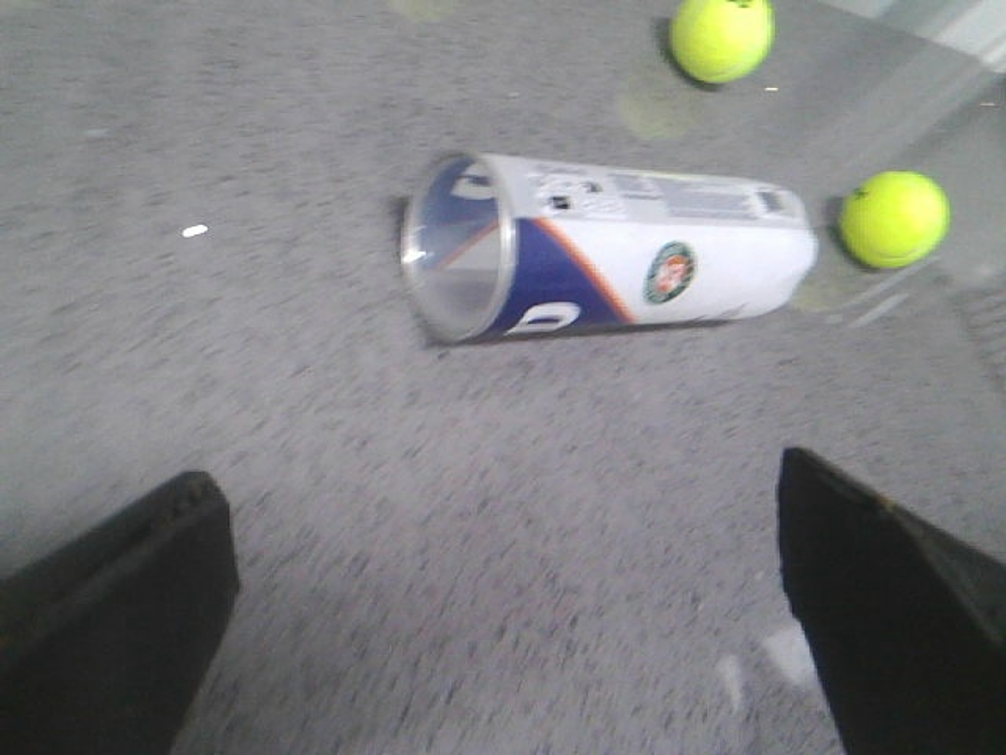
Operator: A crop window starts centred on the image; to bring it closer to the ball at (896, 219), should it slide left or right? Format: JSON
Robot: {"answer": "right"}
Operator: If the ball were pushed directly away from the centre of the photo, which way would it move in the image, left or right? Format: JSON
Robot: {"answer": "right"}
